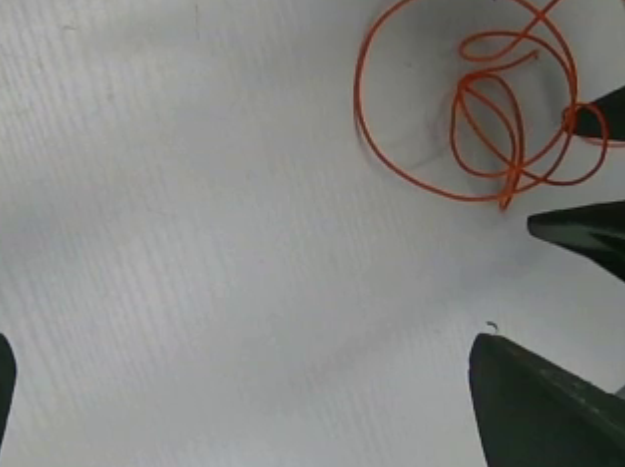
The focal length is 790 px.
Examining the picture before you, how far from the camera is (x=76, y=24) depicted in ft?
0.803

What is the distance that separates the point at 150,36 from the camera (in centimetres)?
26.0

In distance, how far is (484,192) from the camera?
0.369 meters

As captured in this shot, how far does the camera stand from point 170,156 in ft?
0.893

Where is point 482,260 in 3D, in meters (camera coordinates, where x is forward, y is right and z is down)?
(0.377, 0.079, 0.013)

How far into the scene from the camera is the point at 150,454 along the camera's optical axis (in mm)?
288

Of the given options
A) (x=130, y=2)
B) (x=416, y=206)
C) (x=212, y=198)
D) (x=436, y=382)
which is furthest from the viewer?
(x=436, y=382)

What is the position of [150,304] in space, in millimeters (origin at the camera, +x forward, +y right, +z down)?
(277, -58, 25)

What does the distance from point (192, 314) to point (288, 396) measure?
6.1cm

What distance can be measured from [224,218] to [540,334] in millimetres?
203

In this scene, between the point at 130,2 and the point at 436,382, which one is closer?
the point at 130,2

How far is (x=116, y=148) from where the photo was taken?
26.0 centimetres

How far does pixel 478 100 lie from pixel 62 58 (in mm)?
188

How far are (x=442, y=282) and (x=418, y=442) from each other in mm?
78

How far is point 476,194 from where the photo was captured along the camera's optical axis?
1.199 feet

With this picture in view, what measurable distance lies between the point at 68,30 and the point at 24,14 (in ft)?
0.047

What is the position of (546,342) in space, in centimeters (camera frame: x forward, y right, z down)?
(41.8, 12.1, 5.7)

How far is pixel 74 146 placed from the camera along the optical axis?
0.251 metres

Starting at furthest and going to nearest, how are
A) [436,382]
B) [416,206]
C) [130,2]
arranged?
1. [436,382]
2. [416,206]
3. [130,2]

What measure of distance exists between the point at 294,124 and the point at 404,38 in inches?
2.48

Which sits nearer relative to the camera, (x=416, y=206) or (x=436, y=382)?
(x=416, y=206)

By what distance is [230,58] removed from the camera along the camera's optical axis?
28.0 centimetres

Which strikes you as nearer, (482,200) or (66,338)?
(66,338)
